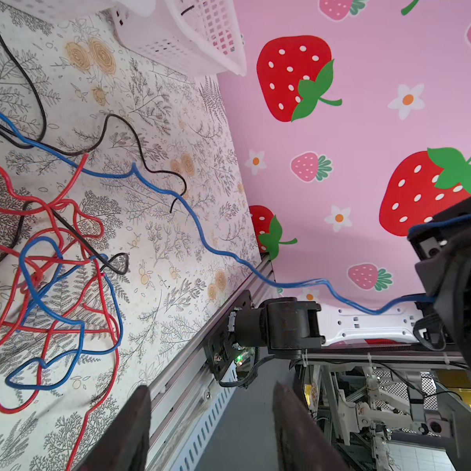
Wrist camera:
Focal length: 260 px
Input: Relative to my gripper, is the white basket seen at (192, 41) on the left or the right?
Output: left
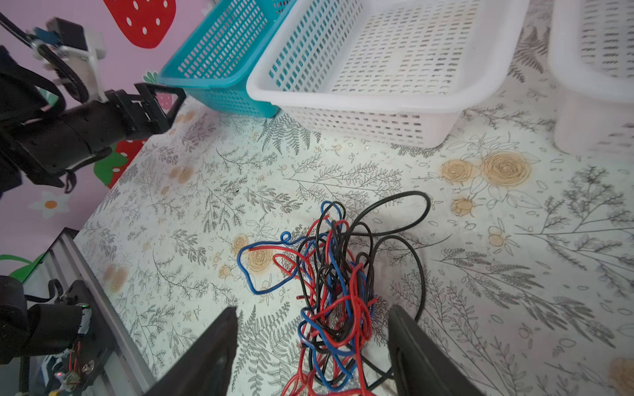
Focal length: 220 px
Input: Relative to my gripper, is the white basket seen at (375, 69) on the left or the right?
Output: right
